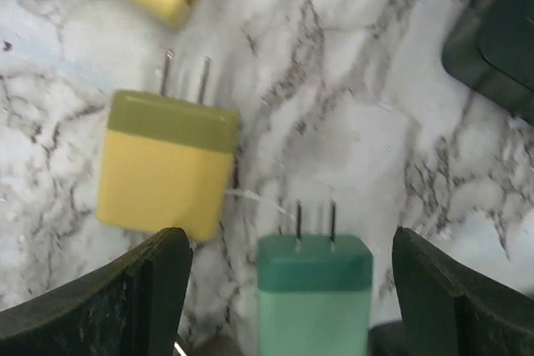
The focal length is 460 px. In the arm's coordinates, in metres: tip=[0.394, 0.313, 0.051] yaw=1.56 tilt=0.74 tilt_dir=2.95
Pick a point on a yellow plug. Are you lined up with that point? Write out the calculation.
Yellow plug: pixel (170, 140)
Where the gripper would land if lowered straight down: (278, 215)
Gap right in the image ≈ -0.037 m
Gap up in the image ≈ 0.033 m
Image right, in the arm's axes = (cos(yaw), sin(yaw)) = (cos(1.56), sin(1.56)) = (0.011, 1.000)
Image up, in the arm's axes = (-sin(yaw), cos(yaw)) = (-1.000, 0.011)
Move = gap right × image right + gap up × image up = -0.037 × (0.011, 1.000) + 0.033 × (-1.000, 0.011) = (-0.033, -0.037) m
New position = tip + move = (0.394, 0.313) + (-0.033, -0.037) = (0.361, 0.276) m
Distance to move = √((-0.033)² + (-0.037)²) = 0.050 m
Lined up (within 0.02 m)? 0.050 ≥ 0.02, so no
